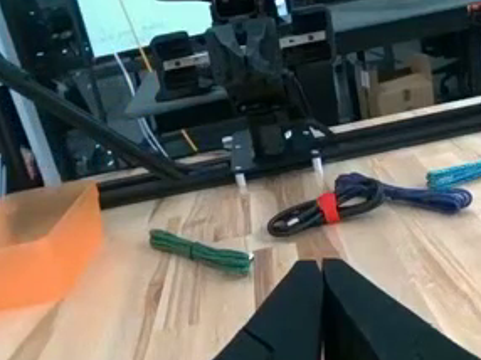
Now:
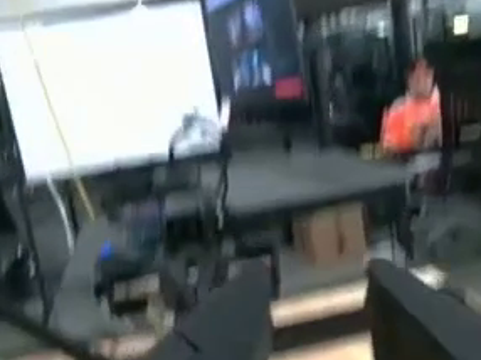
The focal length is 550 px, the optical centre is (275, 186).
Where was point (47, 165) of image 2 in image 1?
[111, 36]
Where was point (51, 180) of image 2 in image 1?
[118, 57]
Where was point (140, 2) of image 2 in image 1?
out of view
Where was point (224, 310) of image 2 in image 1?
on the gripper
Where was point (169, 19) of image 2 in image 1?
out of view
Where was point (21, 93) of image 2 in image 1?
out of view
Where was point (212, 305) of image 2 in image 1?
on the gripper
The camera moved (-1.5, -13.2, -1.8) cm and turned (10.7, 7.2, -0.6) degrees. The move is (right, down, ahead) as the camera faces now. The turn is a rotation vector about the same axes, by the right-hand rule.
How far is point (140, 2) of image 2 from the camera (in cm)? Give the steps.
Same point in image 1: out of view, so can't triangulate
Depth ≈ 310.7 cm
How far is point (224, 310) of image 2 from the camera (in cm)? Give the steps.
Same point in image 1: it moves with the camera, so can't triangulate
Depth ≈ 8.1 cm
